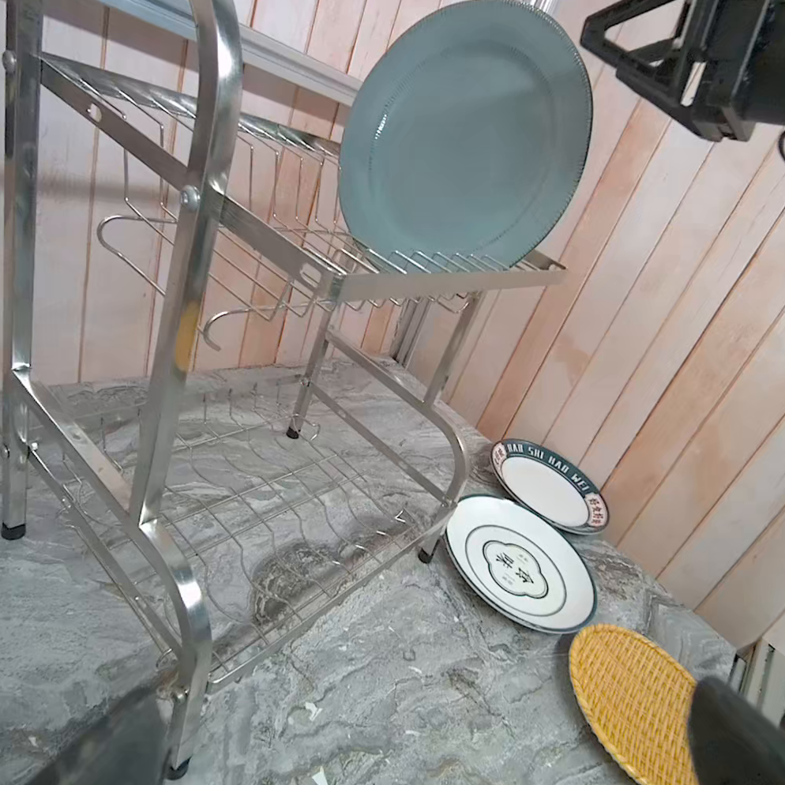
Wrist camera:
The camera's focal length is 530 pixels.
Between the grey-blue plate located at <468, 128> and the dish rack located at <221, 490>, the one that lies farther from the camera is the dish rack.
From the image, the width of the grey-blue plate located at <468, 128> is estimated at 21.0 cm.
